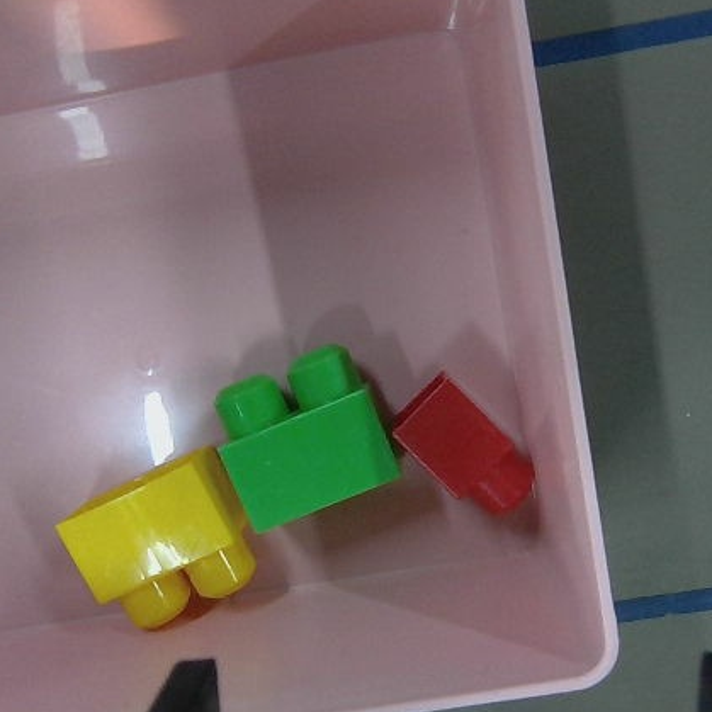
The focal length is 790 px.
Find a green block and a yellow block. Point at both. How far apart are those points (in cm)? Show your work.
Green block: at (296, 461), depth ≈ 31.0 cm
Yellow block: at (175, 520), depth ≈ 31.6 cm
Difference in the image plane ≈ 5.5 cm
Depth difference = 31.6 - 31.0 = 0.6 cm
Distance = √(difference in the image plane² + depth difference²) = √(5.5² + 0.6²) = 5.5 cm
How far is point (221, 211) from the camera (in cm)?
33.0
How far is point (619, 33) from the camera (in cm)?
31.7
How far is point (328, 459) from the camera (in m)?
0.309
